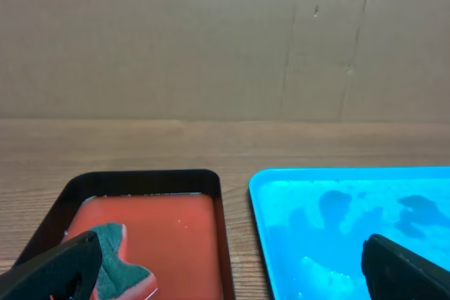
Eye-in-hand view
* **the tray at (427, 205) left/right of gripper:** Right
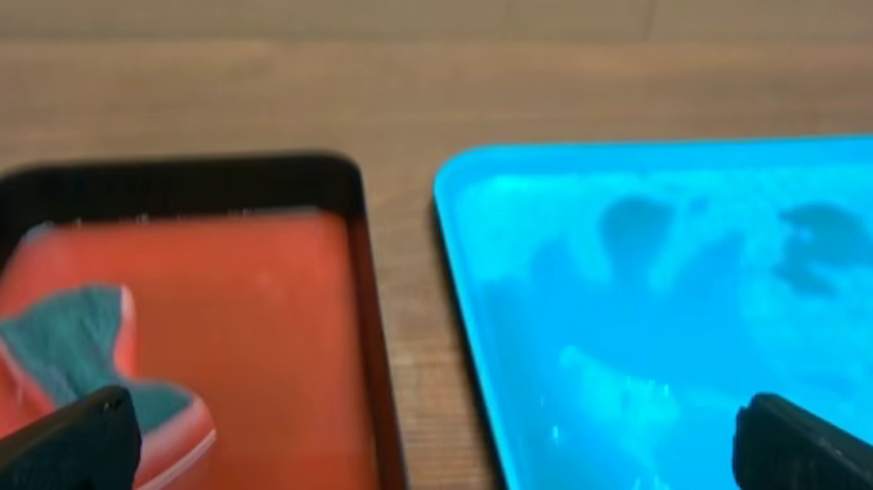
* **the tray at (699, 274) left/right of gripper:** Right
